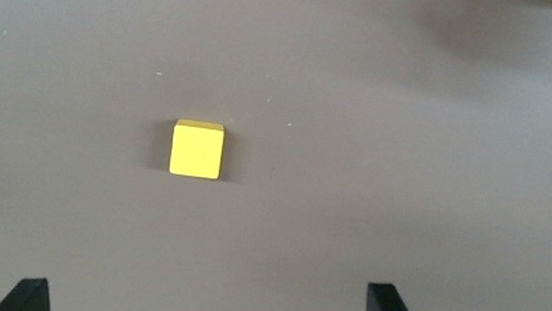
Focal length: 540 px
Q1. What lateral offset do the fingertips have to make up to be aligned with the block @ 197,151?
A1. Left by 3.7 cm.

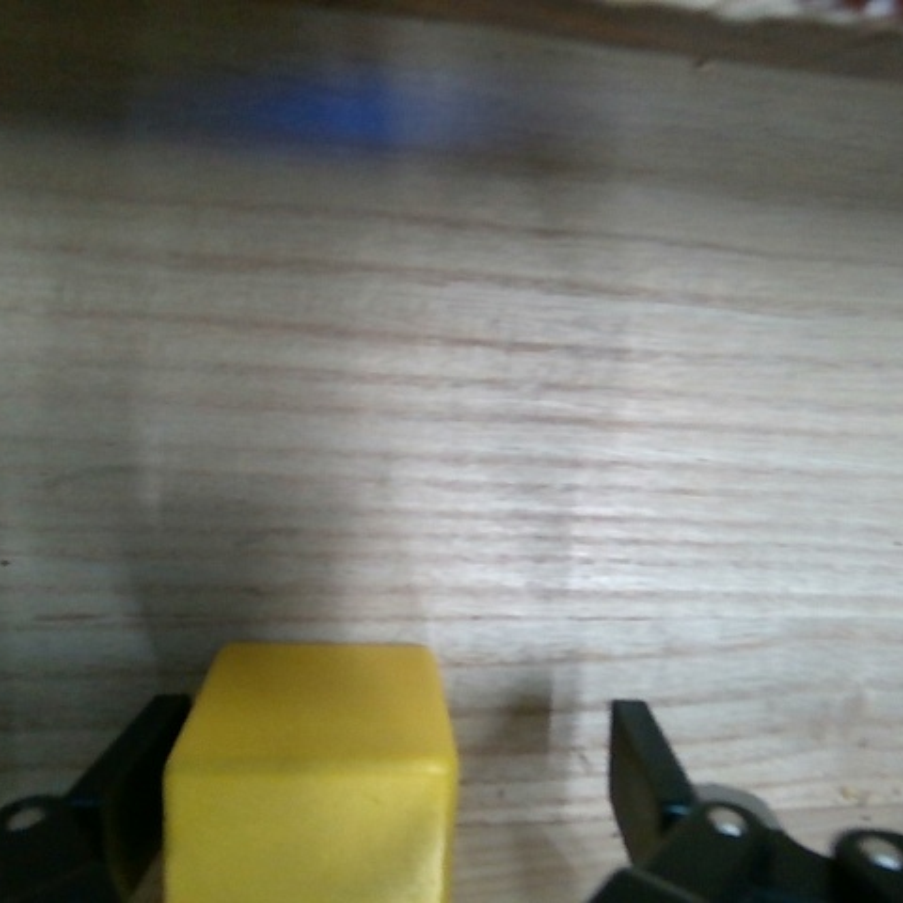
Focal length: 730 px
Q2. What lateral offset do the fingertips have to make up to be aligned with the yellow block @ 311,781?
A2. Left by 1.3 cm.

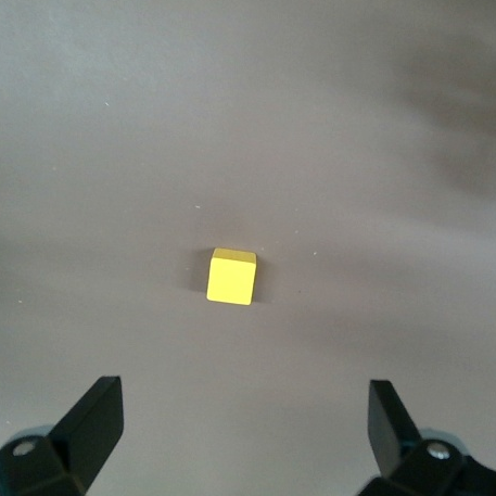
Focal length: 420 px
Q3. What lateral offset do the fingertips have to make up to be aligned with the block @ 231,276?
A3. Left by 3.7 cm.

